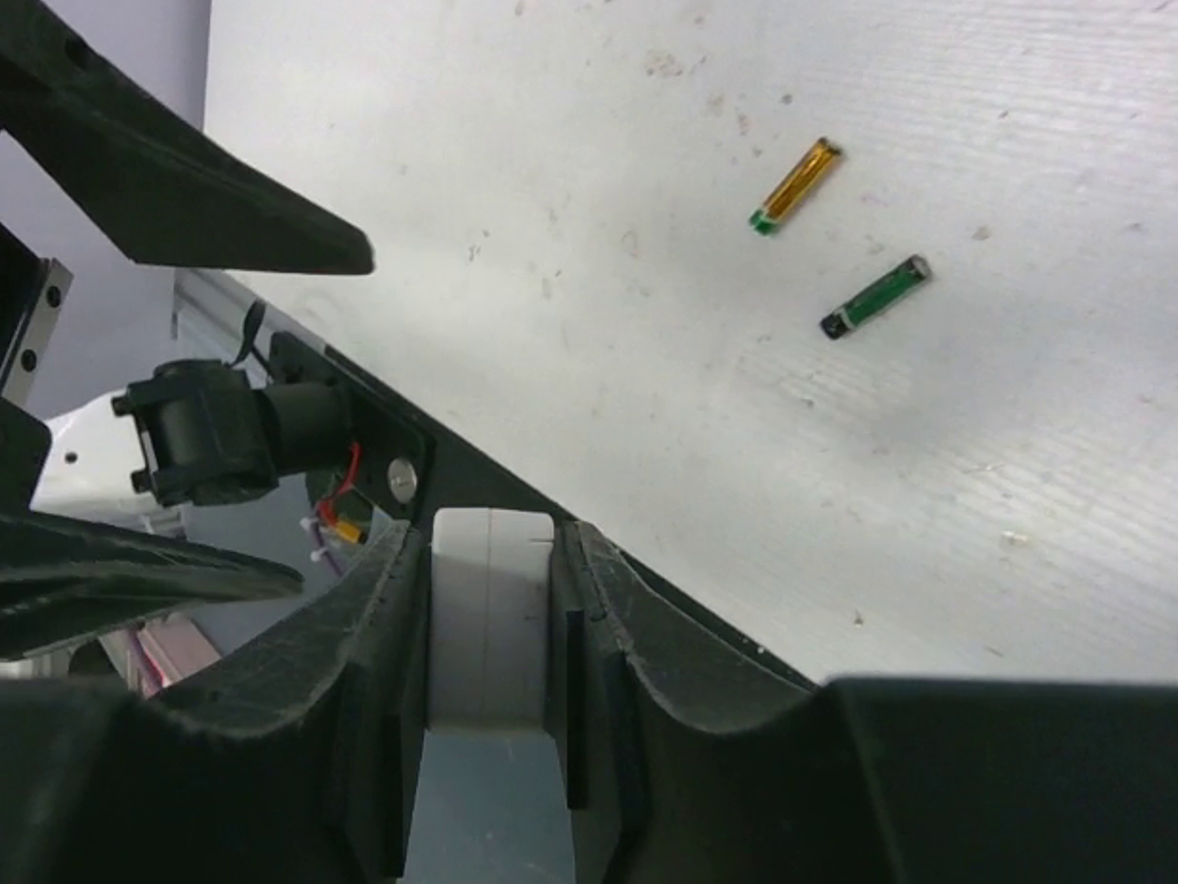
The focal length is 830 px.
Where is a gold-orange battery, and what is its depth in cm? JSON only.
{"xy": [823, 153], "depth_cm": 31.5}
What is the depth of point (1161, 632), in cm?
26.3
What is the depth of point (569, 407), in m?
0.441
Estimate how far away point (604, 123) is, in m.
0.399
